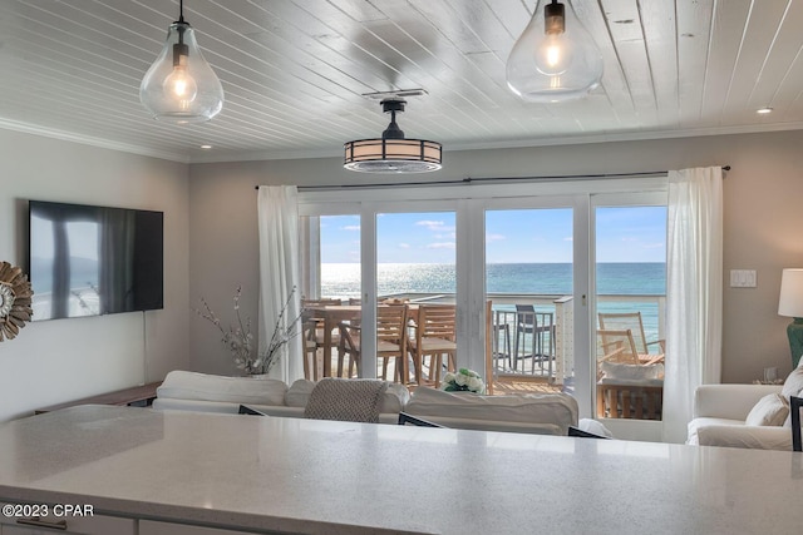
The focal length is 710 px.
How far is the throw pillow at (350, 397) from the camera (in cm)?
303.1
